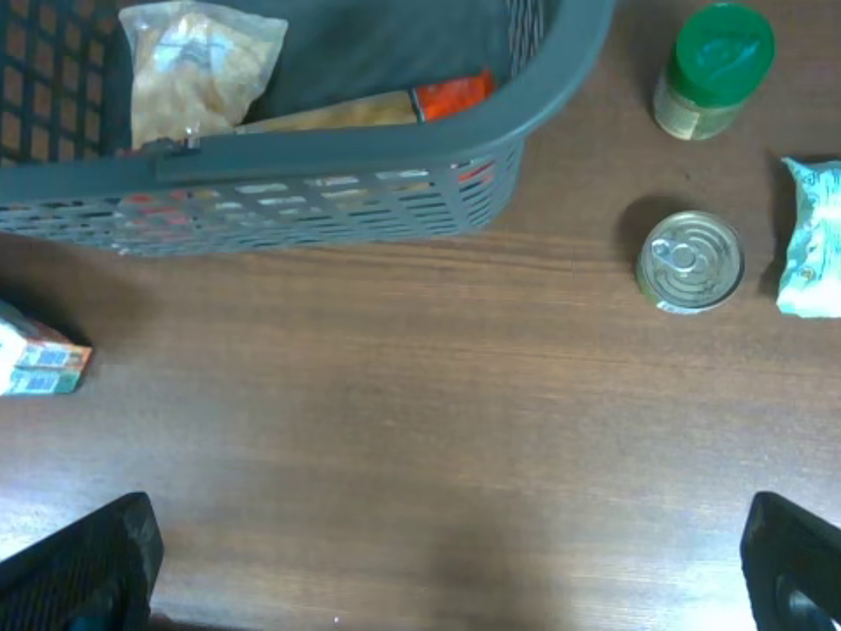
### An arrow drawn on the photo from the pale green packet seen at column 834, row 286 to the white pouch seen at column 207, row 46 points which way horizontally, right or left?
left

### Cutting the photo along a vertical line between the white pouch and the pale green packet seen at column 834, row 286, which half, right or left, would the pale green packet seen at column 834, row 286 end up in?
right

### Where should a text box go to avoid covering the green-lidded jar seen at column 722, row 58, right or left?
left

### Relative to the green-lidded jar, is the camera's pointing error a leftward one?
yes

### In a y-up frame laid over the photo, is the y component of the offset vector from the white pouch toward the pale green packet seen at column 834, row 286 negative or positive?
negative

